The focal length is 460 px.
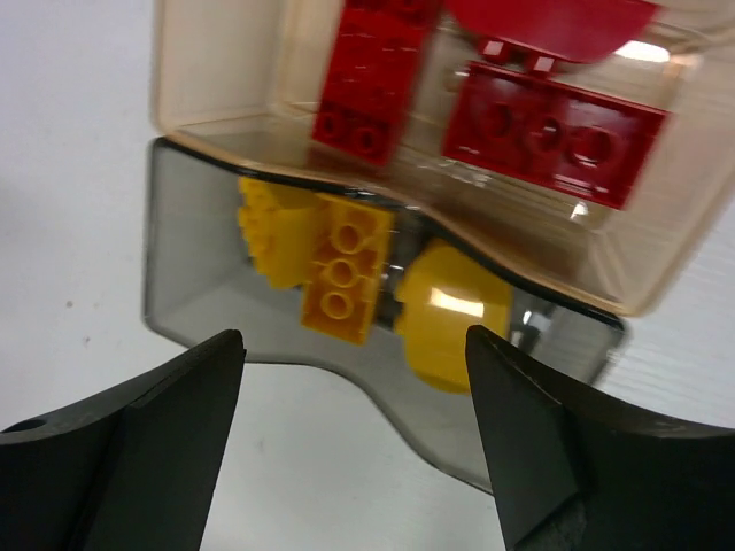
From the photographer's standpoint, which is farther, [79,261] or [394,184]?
[79,261]

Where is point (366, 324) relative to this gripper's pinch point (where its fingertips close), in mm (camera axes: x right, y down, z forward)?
(4, 1, 49)

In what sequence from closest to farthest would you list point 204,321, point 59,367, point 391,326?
1. point 391,326
2. point 204,321
3. point 59,367

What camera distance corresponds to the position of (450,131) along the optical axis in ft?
0.517

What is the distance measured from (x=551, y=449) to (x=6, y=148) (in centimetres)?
32.2

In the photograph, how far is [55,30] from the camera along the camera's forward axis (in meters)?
0.220

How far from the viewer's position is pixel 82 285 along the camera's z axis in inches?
11.23

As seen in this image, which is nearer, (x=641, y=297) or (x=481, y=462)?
(x=641, y=297)

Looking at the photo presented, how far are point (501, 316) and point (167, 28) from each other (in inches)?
7.52

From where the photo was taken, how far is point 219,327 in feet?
0.856

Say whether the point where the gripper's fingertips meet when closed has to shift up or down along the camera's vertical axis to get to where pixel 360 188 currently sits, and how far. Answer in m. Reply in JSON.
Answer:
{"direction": "up", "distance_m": 0.049}

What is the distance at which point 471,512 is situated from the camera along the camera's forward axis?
10.03 inches

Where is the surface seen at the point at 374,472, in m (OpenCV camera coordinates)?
(0.003, 0.114, 0.266)

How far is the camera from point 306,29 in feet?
0.598

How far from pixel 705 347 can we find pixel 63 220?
1.104 feet

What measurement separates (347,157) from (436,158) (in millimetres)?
36

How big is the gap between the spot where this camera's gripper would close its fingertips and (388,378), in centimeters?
9.5

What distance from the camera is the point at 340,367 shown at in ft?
0.800

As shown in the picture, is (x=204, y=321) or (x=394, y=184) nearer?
(x=394, y=184)

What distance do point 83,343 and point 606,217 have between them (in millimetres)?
326

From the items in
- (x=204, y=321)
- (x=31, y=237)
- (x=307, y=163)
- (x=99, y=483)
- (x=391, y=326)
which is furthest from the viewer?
(x=31, y=237)

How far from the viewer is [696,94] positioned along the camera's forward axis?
148 millimetres

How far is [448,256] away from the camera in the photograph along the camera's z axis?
166 mm

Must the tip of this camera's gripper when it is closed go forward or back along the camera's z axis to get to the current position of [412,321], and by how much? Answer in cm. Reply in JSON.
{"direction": "forward", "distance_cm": 2.9}

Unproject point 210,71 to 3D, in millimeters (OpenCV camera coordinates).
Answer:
(-72, -93, 203)

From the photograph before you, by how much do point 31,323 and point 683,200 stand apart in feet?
1.284

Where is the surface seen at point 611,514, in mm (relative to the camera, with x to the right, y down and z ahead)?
(34, 33, 63)
